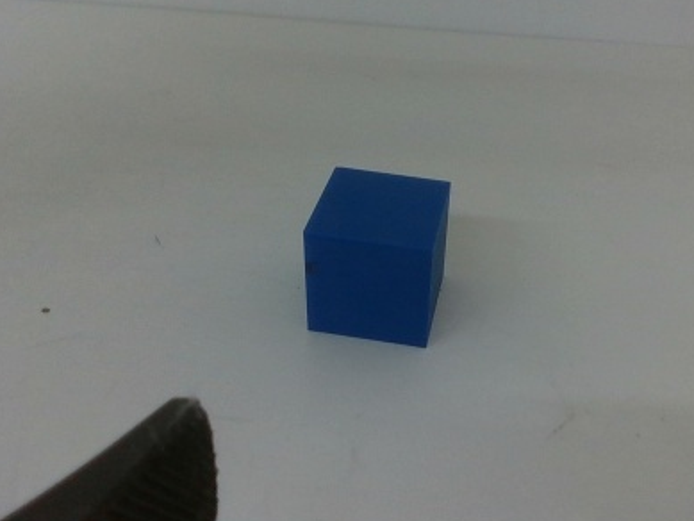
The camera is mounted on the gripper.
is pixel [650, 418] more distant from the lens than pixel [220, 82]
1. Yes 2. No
2
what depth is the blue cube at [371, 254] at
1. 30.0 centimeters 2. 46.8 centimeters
1
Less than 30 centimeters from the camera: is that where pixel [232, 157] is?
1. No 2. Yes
1
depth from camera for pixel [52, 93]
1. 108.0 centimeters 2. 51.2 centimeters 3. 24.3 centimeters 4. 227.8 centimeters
2
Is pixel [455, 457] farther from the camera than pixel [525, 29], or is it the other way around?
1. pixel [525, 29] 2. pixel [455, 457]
1
